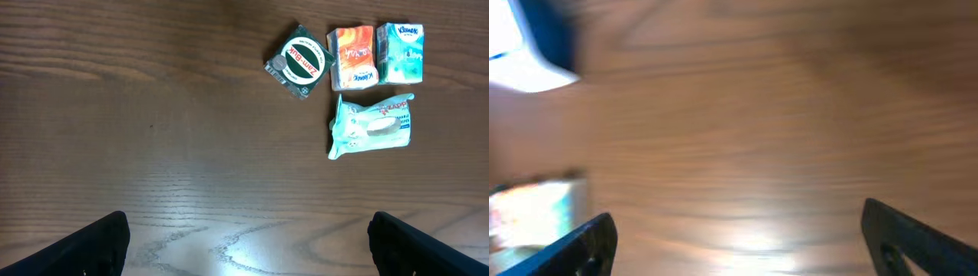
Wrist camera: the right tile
For alignment with the scanner located at (520, 46), the direction of travel is left.
The scanner located at (520, 46) lies ahead of the gripper tips, along the gripper axis, by 21.0 cm.
In the end effector frame, the vertical misalignment between the approach axis and the scanner located at (520, 46) is 5.0 cm up.
To be level with the pale pack located at (531, 215), the gripper must still advance 17.8 cm.
I need to move sideways to line up with the pale pack located at (531, 215), and the move is 26.5 cm left.
